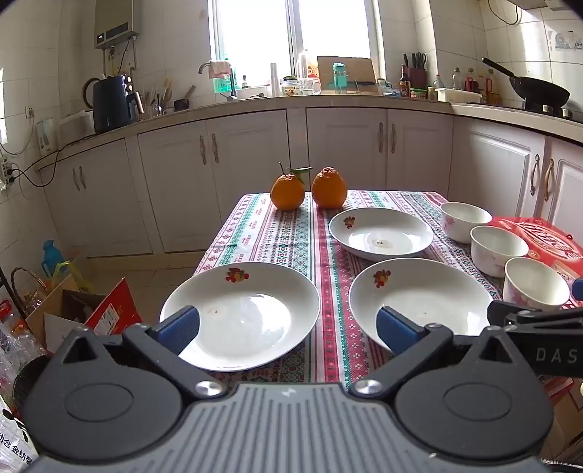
Input: So which is further, the spot at pixel column 178, row 35 or the spot at pixel column 484, row 377?
a. the spot at pixel column 484, row 377
b. the spot at pixel column 178, row 35
Output: b. the spot at pixel column 178, row 35
Input: So how far away from us is the spot at pixel column 246, row 148 in this picture?
a. 786.3 cm
b. 223.6 cm
c. 419.3 cm
d. 119.3 cm
Output: d. 119.3 cm
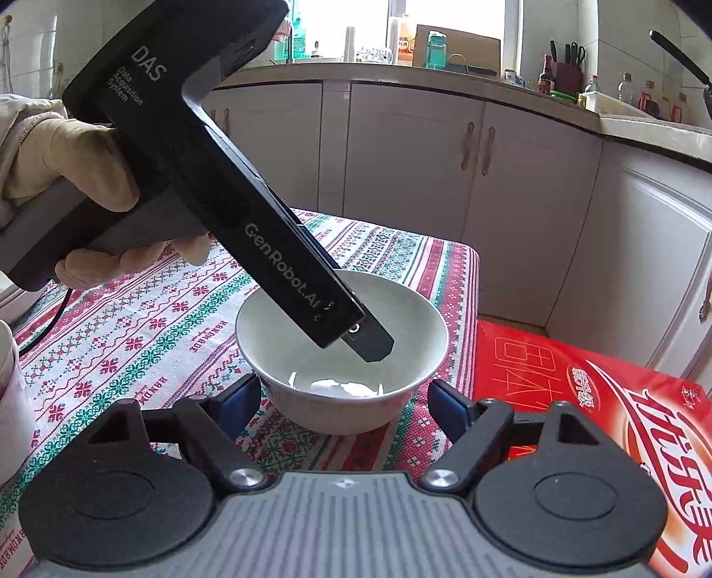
Input: So which is further, the spot at pixel column 116, row 116 or the spot at pixel column 161, row 222?
a. the spot at pixel column 116, row 116
b. the spot at pixel column 161, row 222
Output: b. the spot at pixel column 161, row 222
Input: So how far away from us is the spot at pixel column 438, row 246 in this picture?
a. 21.1 cm
b. 76.6 cm
c. 40.2 cm
Output: c. 40.2 cm
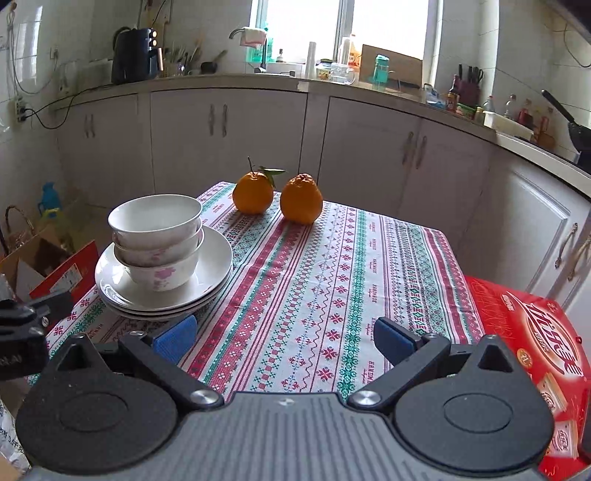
Input: So which is further, the spot at pixel column 487, row 347 or the spot at pixel column 89, row 198?
a. the spot at pixel column 89, row 198
b. the spot at pixel column 487, row 347
Output: a. the spot at pixel column 89, row 198
Input: So how far away from us is the spot at pixel column 297, row 356 in this picture?
a. 28.4 cm
b. 42.5 cm
c. 12.6 cm
d. 18.9 cm
Output: a. 28.4 cm
